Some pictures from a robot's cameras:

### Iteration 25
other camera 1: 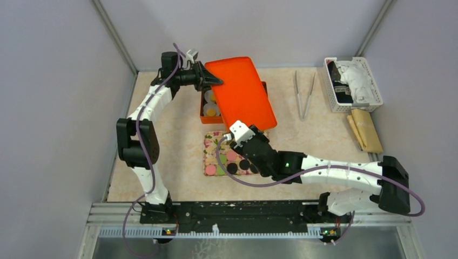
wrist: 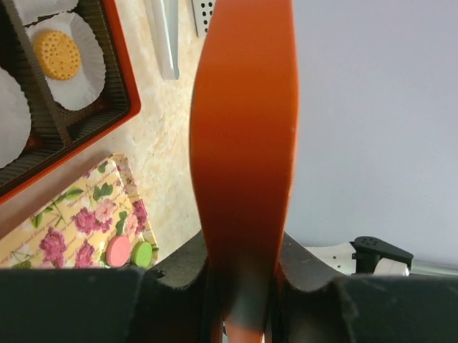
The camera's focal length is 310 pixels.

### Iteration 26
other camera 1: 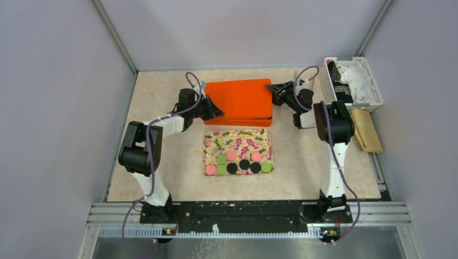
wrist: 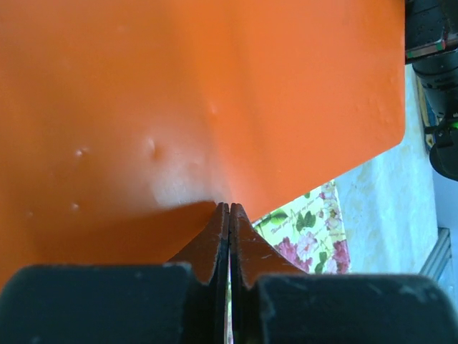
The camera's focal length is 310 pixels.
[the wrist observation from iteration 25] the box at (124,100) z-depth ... 37.8 centimetres
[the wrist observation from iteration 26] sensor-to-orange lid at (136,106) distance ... 13.1 centimetres
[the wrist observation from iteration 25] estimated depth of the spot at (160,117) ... 53.0 centimetres
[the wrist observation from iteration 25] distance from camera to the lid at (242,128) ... 5.3 centimetres
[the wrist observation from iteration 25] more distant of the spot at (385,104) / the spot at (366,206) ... the spot at (366,206)
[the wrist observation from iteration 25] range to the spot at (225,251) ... 7.1 centimetres
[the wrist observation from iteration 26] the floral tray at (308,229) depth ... 32.8 centimetres
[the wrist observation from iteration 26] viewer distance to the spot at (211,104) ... 15.4 centimetres
